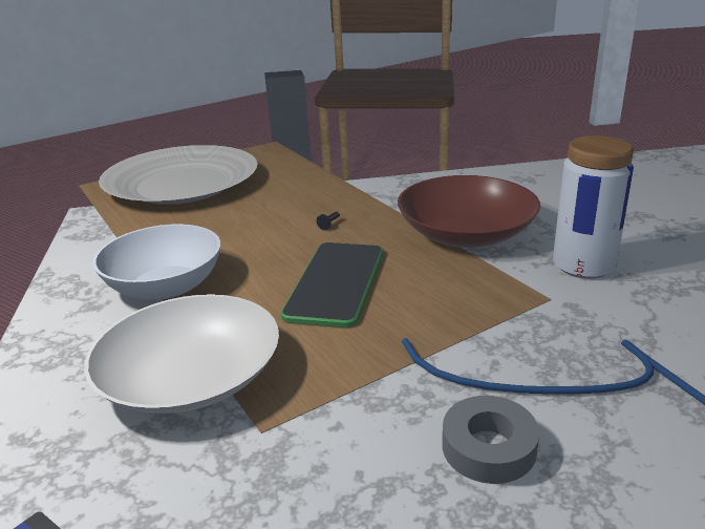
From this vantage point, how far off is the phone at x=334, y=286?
65.0 centimeters
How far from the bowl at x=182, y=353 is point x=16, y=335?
17.0 centimeters
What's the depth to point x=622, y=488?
42.0 centimeters
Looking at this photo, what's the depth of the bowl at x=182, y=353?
57.2 centimeters
